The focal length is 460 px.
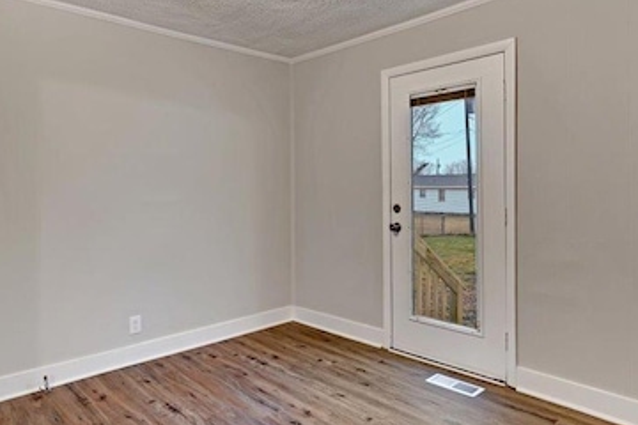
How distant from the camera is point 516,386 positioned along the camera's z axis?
276cm

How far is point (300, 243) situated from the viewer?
429 centimetres

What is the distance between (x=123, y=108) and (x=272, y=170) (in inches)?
52.6

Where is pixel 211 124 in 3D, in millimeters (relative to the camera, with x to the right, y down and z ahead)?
(-847, -718, 3789)

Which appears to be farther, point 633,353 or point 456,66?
point 456,66

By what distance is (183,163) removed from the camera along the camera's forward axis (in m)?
3.64

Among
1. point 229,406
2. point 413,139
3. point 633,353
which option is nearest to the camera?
point 633,353

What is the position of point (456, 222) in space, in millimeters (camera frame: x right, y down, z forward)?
(936, 60, 3069)

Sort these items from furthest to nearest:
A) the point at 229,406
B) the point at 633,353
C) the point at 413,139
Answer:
the point at 413,139, the point at 229,406, the point at 633,353

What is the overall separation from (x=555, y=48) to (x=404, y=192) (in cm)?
136

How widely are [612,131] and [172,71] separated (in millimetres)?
2994

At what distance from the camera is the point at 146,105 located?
3.43m

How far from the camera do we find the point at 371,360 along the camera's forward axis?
3.35 m

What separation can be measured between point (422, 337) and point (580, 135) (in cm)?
172

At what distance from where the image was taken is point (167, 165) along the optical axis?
356 cm

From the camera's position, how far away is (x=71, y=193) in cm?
315

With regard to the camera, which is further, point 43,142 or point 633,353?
point 43,142

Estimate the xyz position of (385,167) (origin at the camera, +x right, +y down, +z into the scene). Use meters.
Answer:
(0.52, -0.35, 3.48)

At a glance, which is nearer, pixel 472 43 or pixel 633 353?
pixel 633 353

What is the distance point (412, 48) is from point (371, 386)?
2.32 metres

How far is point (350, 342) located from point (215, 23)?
2637 millimetres

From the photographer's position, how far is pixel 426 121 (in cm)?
321

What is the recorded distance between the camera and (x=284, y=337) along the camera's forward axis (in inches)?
154
